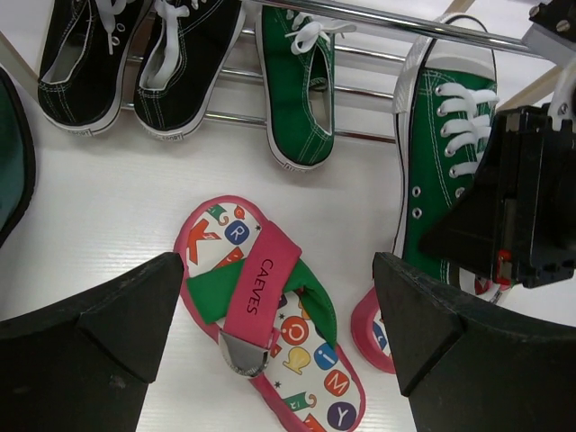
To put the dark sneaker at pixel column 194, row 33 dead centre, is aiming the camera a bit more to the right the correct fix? no
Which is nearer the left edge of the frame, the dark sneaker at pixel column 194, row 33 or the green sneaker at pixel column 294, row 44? the dark sneaker
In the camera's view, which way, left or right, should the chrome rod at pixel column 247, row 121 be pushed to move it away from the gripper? left
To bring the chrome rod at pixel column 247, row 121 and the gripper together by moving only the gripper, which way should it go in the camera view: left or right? left
